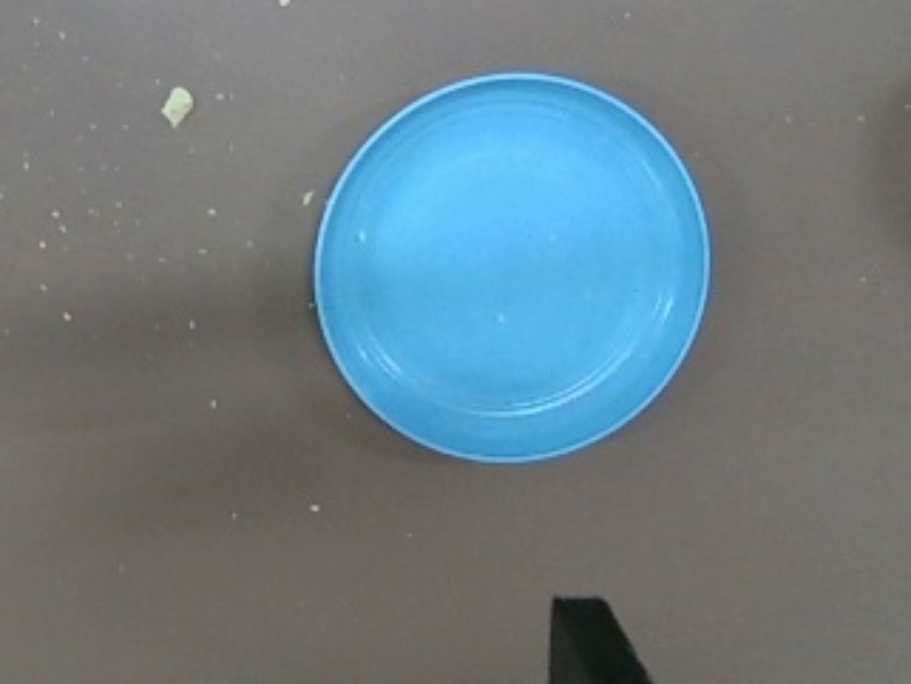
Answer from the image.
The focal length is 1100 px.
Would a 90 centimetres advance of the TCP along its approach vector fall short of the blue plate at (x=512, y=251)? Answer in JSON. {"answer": false}
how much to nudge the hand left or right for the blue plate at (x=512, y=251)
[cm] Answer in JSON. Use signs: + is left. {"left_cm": -11.9}
